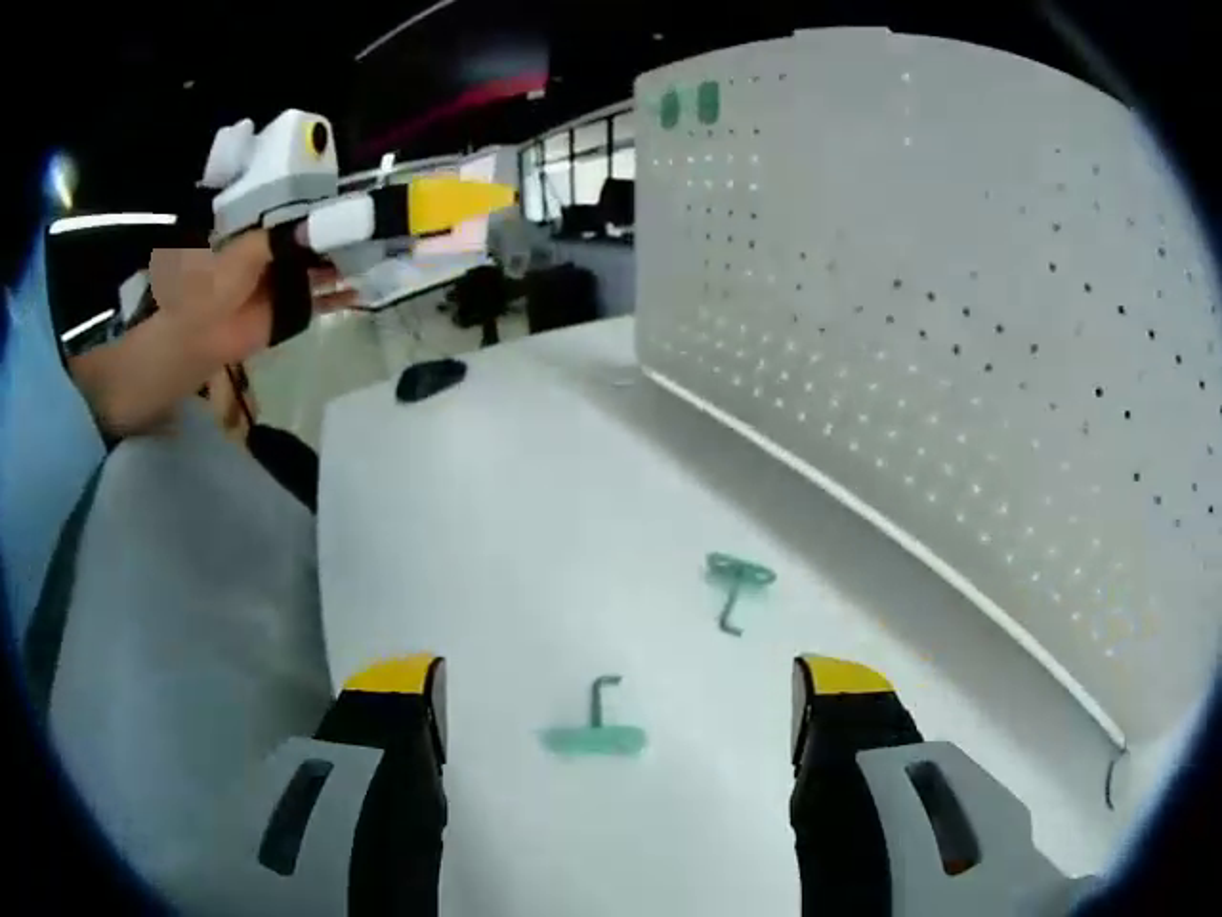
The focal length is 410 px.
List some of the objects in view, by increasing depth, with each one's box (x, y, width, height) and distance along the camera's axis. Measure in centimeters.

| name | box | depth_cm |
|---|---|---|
| green metal hook | [542, 674, 105, 83] | 16.1 |
| green metal hook | [706, 552, 71, 84] | 23.5 |
| white desk | [319, 319, 800, 598] | 28.5 |
| black computer mouse | [395, 359, 73, 44] | 45.4 |

